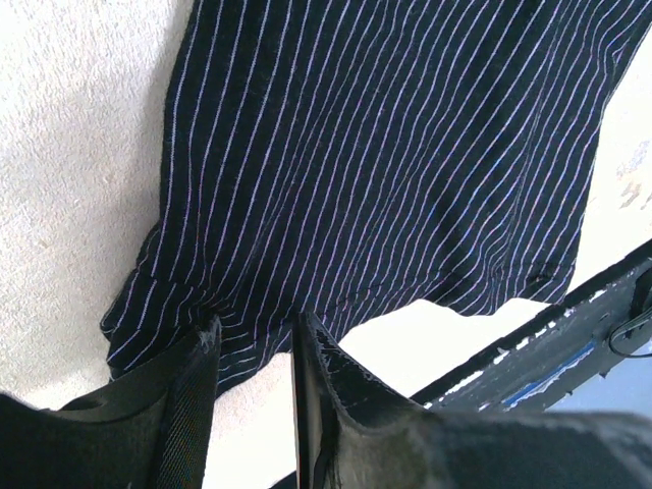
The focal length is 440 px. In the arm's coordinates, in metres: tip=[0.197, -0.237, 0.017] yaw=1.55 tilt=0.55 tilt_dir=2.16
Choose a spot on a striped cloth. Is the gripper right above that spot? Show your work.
Striped cloth: pixel (381, 122)
Where the gripper would land: (258, 314)
Offset right in the picture ≈ 0.044 m
Offset up in the picture ≈ 0.061 m
Picture right, in the arm's axes = (cos(yaw), sin(yaw)) = (cos(1.55), sin(1.55)) = (0.021, 1.000)
Picture up, in the arm's axes = (-sin(yaw), cos(yaw)) = (-1.000, 0.021)
Move = offset right * picture right + offset up * picture up = 0.044 * (0.021, 1.000) + 0.061 * (-1.000, 0.021) = (-0.060, 0.045) m
New position = tip + move = (0.197, -0.237) + (-0.060, 0.045) = (0.137, -0.192) m
Distance to move = sqrt((-0.060)^2 + 0.045^2) = 0.075 m
Lined up (within 0.02 m)? 0.075 >= 0.02, so no
